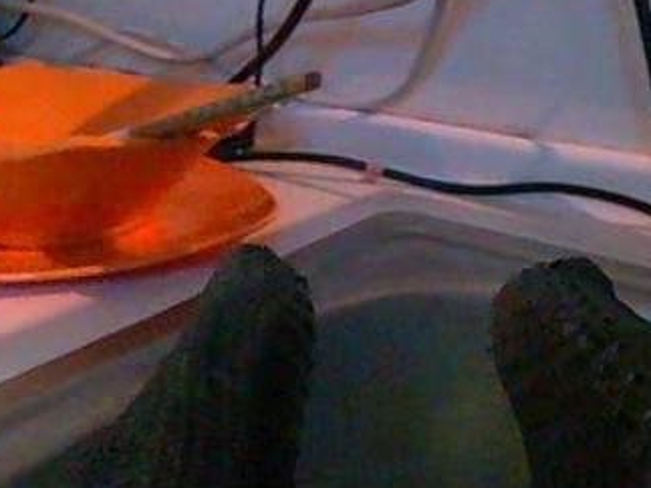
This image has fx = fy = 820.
Please report the distance between the lens and the point at x=188, y=478. Reply in plain English. From the viewpoint of this photo, the point at x=188, y=478 is 2.5 inches away.
Please report the distance between the lens and the point at x=611, y=140. Reply in plain English. From the viewpoint of this photo, the point at x=611, y=140 is 16.5 inches away.
Please report the distance between the lens and the point at x=506, y=29. Reply in plain English. From the viewpoint of this photo, the point at x=506, y=29 is 16.8 inches away.
Please report the distance between the lens and the point at x=220, y=29. Reply in plain English. From the viewpoint of this photo, the point at x=220, y=29 is 20.7 inches away.
Please report the distance between the lens and the point at x=65, y=230. Reply in plain English. From the viewpoint of this photo, the point at x=65, y=230 is 13.9 inches away.
